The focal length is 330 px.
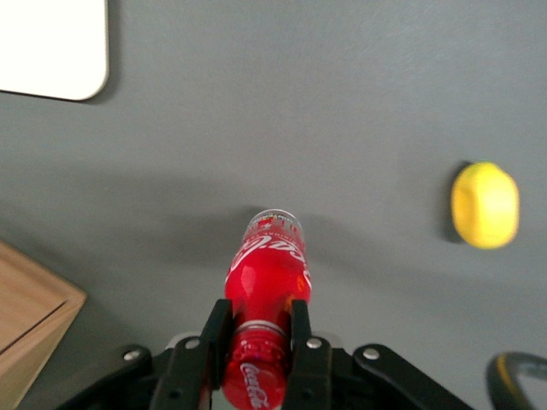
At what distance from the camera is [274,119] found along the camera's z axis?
12.79 inches

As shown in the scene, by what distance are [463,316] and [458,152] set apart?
19.4 cm

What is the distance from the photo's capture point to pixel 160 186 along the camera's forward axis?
1.150ft

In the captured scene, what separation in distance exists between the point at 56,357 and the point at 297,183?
388 mm

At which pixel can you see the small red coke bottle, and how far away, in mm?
(264, 300), 154 mm

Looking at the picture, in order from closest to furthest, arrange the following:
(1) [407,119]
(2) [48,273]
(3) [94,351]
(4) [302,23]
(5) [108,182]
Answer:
(4) [302,23] → (1) [407,119] → (5) [108,182] → (2) [48,273] → (3) [94,351]

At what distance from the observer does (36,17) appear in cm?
30.6

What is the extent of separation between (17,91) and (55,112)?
0.041m

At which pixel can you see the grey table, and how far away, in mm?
(282, 111), 323 mm

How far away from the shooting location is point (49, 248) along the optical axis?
37.9 centimetres

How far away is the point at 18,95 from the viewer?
32.9 cm

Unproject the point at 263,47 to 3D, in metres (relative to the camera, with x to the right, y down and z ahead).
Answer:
(-0.013, -0.148, 0.306)

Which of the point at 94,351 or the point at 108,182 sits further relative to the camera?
the point at 94,351

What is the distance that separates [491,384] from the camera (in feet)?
0.907

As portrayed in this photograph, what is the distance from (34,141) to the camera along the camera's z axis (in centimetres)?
34.2

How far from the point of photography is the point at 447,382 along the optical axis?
409 millimetres

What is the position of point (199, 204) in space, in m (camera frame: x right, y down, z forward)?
(-0.084, -0.001, 0.354)

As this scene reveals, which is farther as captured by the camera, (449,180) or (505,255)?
(505,255)

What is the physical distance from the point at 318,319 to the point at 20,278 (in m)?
0.336
